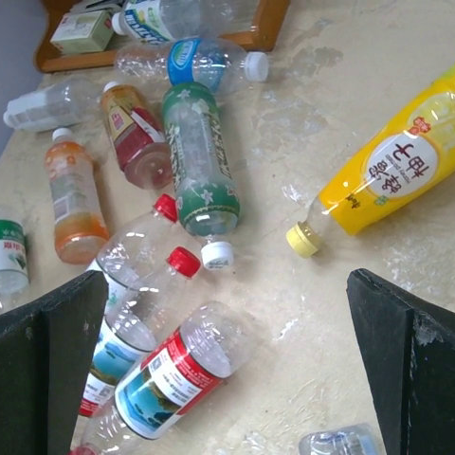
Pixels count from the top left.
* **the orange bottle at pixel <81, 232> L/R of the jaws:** Left.
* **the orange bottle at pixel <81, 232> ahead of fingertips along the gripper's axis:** 22.1 centimeters.
